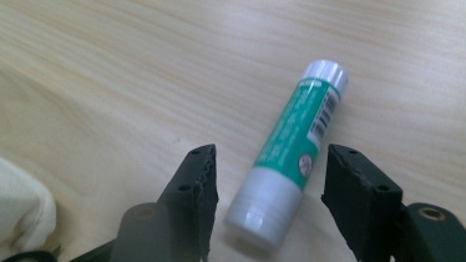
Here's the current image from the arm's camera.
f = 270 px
**Question:** Would you mind estimating how wide the green-and-white glue stick is?
**Answer:** 0.023 metres

